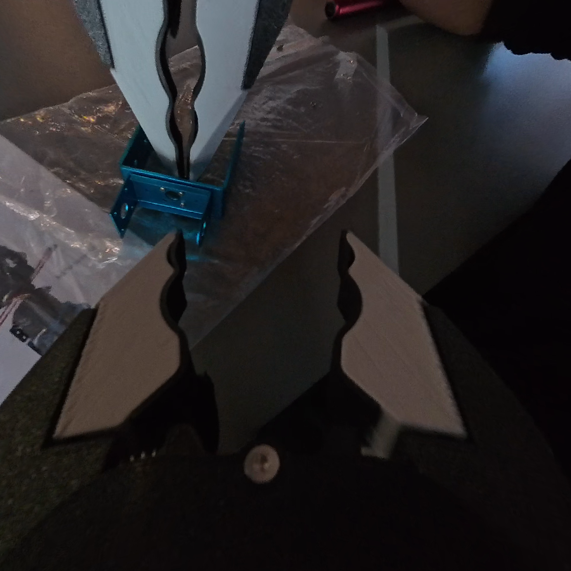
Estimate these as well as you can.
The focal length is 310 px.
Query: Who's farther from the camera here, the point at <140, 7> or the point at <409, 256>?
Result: The point at <409, 256>
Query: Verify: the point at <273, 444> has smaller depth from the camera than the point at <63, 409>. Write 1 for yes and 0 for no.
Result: 0
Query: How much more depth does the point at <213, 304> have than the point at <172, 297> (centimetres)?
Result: 6.3 centimetres
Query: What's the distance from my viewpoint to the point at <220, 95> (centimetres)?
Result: 13.9 centimetres
